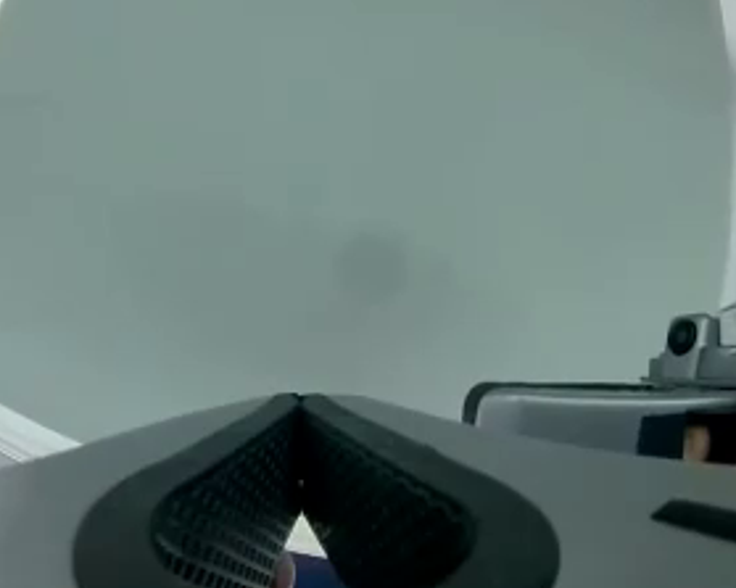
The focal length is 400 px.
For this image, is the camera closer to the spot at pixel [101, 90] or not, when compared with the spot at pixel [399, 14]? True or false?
true
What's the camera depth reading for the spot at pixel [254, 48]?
It's 0.564 metres away.
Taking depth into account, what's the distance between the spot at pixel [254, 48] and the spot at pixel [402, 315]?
Looks like 0.515 metres.
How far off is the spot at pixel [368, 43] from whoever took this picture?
Roughly 0.600 metres.
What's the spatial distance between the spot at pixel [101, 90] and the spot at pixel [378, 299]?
Around 0.597 metres, point to point.
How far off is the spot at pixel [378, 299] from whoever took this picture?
The camera is 0.654 metres from the spot at pixel [378, 299].
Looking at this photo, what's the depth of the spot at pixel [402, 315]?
0.665 metres.
